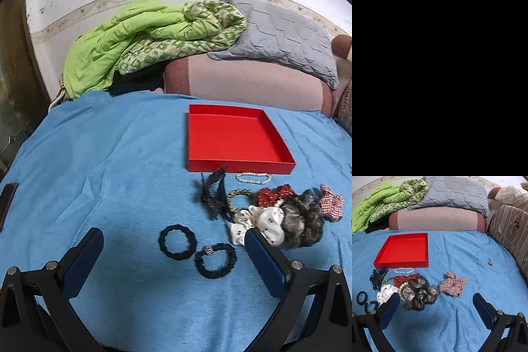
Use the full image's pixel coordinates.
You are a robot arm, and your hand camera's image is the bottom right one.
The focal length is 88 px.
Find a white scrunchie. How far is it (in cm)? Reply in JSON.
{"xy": [386, 293], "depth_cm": 18.9}
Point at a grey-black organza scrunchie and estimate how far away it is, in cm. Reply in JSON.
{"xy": [418, 293], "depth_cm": 21.5}
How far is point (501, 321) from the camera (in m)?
0.05
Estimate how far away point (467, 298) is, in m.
0.25
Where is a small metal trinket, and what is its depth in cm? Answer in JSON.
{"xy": [489, 262], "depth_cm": 37.6}
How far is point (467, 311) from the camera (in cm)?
22.1
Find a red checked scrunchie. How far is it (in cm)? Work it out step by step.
Position in the image: (453, 284)
Opposite edges: (442, 281), (462, 289)
Apparent size = sqrt((462 - 442)**2 + (289 - 281)**2) = 22 px
True size ~ 6.7 cm
Distance = focal length * true size / apparent size = 88 * 6.7 / 22 = 26.8 cm
